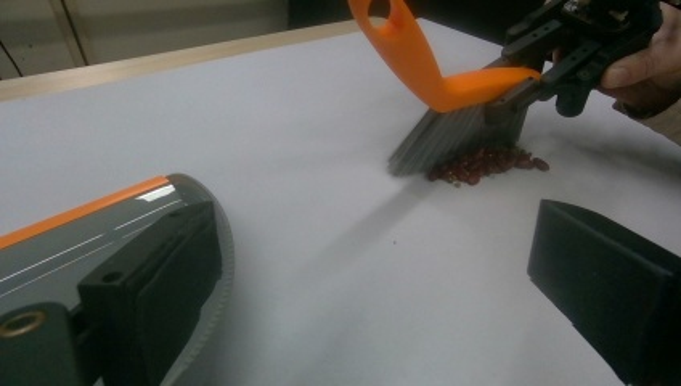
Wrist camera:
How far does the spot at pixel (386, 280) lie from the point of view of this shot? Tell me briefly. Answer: 19.8 centimeters.
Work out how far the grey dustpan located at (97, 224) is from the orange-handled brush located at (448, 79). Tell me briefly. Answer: Close to 23.2 centimeters.
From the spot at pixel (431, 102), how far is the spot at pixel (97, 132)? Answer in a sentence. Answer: It's about 25.5 centimeters.
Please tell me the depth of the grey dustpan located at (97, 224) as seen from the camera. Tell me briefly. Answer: Depth: 19.8 centimeters.
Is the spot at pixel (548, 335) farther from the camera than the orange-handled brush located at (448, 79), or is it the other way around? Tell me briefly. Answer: The orange-handled brush located at (448, 79), I'd say.
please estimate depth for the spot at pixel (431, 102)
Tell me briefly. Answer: Estimated at 23.0 centimeters.
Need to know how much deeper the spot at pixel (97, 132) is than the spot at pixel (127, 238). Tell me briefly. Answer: Approximately 7.5 centimeters.
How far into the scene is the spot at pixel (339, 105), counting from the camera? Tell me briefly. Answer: About 34.9 centimeters from the camera.
